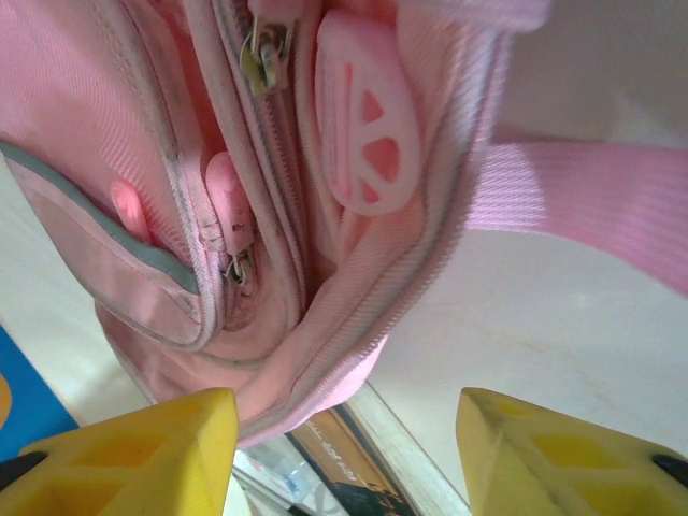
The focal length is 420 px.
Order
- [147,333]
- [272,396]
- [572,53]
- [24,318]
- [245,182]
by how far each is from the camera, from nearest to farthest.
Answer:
[572,53], [245,182], [272,396], [147,333], [24,318]

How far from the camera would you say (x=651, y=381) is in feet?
0.386

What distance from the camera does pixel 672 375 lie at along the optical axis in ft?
0.371

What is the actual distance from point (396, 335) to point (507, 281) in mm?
69

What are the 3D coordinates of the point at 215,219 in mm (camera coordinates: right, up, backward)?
(-37, 11, -123)

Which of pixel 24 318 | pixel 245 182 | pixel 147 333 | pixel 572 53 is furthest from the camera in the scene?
pixel 24 318

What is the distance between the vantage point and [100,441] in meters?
0.069

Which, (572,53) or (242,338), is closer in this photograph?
(572,53)

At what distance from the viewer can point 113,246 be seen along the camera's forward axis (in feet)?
0.574

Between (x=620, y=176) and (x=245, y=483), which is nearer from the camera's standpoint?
(x=620, y=176)

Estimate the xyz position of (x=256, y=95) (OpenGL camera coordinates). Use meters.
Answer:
(-0.020, 0.038, -0.098)

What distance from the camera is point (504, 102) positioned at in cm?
10.7

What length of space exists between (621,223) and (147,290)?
0.553 feet

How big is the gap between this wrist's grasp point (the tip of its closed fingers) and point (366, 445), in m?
0.169

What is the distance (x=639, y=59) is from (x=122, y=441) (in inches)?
4.80

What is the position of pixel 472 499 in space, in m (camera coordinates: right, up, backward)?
(0.027, -0.049, -0.085)

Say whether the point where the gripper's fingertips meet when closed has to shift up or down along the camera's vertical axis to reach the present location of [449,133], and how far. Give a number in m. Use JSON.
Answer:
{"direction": "up", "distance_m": 0.054}

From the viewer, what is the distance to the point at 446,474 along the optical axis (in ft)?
0.730

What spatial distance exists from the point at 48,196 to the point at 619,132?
0.224 metres

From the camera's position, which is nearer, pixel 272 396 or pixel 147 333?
pixel 272 396

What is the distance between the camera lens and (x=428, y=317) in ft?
0.552

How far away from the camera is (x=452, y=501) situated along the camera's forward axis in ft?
0.758

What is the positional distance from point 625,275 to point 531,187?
0.033m

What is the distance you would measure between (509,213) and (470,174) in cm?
5.2

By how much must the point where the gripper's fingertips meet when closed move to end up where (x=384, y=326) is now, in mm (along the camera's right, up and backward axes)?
(8, 18, -2)

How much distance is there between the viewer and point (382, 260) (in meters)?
0.088

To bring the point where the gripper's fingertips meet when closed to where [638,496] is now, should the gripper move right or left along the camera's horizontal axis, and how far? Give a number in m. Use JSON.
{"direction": "right", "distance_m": 0.040}
